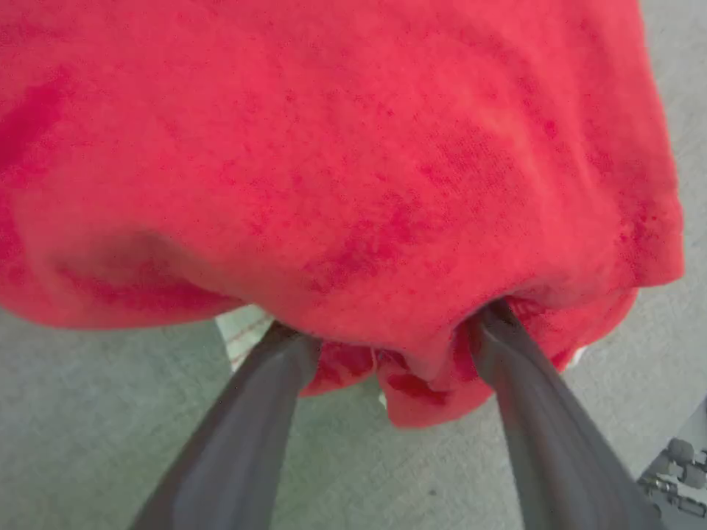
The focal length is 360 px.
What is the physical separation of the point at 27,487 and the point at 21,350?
0.116 ft

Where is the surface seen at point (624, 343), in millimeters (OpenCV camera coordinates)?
(111, 32, 138)

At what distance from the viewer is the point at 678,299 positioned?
0.481 feet

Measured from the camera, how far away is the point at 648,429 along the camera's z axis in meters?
0.142

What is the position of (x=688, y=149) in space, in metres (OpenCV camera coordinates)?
(0.158, -0.055, 0.151)

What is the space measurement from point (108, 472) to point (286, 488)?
1.87 inches

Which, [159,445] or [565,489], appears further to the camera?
[159,445]

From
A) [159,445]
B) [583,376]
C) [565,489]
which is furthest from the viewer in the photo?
[583,376]

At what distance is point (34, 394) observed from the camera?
0.097 meters

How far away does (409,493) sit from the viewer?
0.116 m

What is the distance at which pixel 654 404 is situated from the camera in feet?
0.468

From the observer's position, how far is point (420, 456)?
11.7 centimetres

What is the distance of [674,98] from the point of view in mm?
152

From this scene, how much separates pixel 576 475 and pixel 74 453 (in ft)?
0.385

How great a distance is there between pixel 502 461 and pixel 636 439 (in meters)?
0.068

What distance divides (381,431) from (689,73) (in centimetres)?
21.9

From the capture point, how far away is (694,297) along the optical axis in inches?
5.88

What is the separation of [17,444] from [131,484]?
3.0 cm

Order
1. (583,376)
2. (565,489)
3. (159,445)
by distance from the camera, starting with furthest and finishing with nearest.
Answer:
(583,376), (159,445), (565,489)

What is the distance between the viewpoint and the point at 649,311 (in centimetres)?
14.2

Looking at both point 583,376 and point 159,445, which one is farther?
point 583,376

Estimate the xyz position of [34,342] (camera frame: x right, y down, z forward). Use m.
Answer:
(-0.083, 0.020, 0.096)
